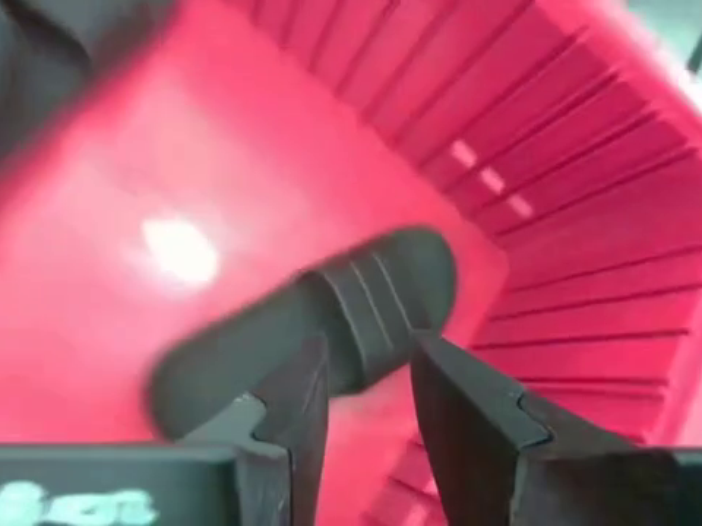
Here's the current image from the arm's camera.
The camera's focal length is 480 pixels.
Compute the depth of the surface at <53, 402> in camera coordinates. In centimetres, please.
roughly 29.6 centimeters
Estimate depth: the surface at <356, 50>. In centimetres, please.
roughly 37.5 centimeters
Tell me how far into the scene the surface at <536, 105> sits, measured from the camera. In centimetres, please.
roughly 32.7 centimeters
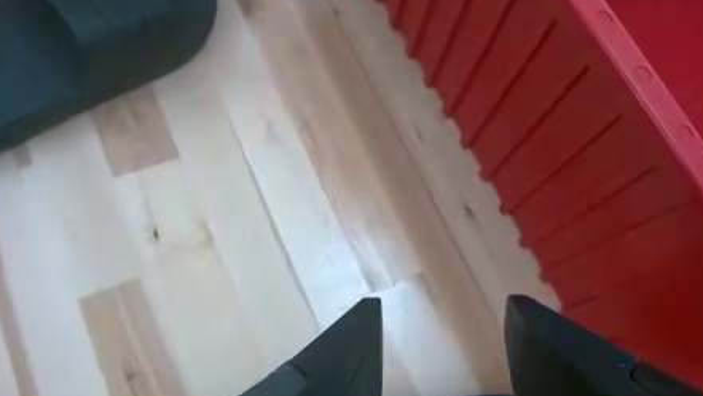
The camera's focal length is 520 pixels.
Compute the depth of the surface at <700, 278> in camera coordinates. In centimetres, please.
roughly 24.5 centimeters
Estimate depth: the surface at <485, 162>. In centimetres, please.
roughly 41.5 centimeters
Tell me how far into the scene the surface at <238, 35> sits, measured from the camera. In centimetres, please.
roughly 43.8 centimeters
